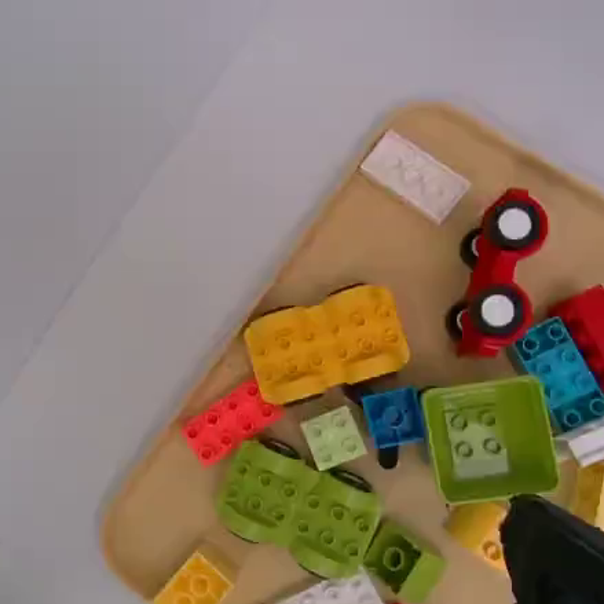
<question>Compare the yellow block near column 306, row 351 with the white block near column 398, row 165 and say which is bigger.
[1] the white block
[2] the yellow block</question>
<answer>[2] the yellow block</answer>
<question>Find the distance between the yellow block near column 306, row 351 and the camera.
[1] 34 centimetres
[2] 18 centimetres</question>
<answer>[1] 34 centimetres</answer>
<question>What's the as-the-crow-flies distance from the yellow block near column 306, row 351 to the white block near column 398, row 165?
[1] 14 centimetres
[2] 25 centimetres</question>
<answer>[1] 14 centimetres</answer>
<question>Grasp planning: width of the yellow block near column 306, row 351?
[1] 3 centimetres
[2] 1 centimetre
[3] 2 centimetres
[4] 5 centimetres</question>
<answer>[4] 5 centimetres</answer>
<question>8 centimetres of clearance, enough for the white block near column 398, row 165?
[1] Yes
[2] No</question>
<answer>[1] Yes</answer>
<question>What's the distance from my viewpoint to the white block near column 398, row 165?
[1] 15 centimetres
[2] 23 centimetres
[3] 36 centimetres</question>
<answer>[3] 36 centimetres</answer>
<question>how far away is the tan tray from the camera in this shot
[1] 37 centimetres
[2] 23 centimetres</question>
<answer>[1] 37 centimetres</answer>
